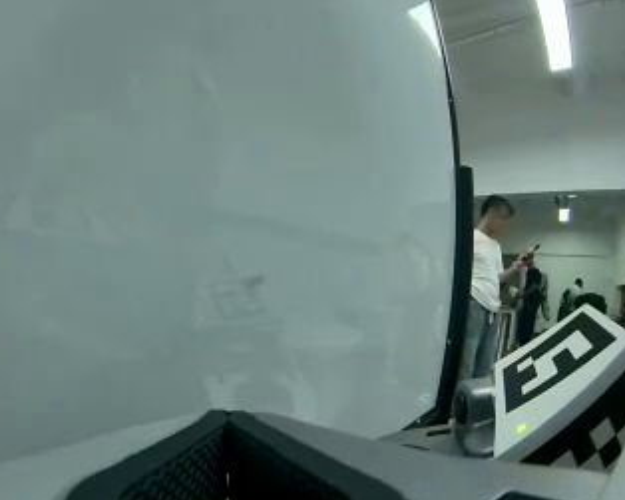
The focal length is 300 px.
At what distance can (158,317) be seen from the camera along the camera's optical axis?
11.6 centimetres

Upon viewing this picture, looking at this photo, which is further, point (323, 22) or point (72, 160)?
point (323, 22)

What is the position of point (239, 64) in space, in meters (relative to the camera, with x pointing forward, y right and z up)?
(0.150, -0.035, 0.104)

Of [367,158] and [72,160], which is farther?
[367,158]

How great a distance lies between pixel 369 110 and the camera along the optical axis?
24.7 centimetres

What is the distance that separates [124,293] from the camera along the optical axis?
0.105 metres

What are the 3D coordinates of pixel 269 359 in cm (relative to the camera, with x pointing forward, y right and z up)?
(16.5, -2.3, -6.3)

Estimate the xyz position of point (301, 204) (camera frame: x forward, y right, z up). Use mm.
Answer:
(182, -6, 28)

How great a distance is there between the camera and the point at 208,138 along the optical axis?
135mm

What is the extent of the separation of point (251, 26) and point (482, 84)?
4.433 meters

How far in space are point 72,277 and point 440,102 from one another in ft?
1.492

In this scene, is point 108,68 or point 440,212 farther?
point 440,212

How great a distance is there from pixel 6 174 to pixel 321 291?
0.178 metres

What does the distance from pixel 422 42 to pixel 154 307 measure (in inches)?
17.98

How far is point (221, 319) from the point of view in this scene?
5.56 inches

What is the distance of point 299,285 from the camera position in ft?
0.594

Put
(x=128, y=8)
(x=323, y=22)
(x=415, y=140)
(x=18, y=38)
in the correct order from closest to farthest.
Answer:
(x=18, y=38) < (x=128, y=8) < (x=323, y=22) < (x=415, y=140)

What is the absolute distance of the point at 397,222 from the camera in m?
0.275

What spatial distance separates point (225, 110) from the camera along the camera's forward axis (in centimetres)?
14.3

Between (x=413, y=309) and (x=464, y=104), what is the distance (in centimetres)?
459.2

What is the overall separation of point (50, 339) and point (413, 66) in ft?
1.364

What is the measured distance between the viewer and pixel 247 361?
0.153 meters

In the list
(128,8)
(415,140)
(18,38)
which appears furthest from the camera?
(415,140)
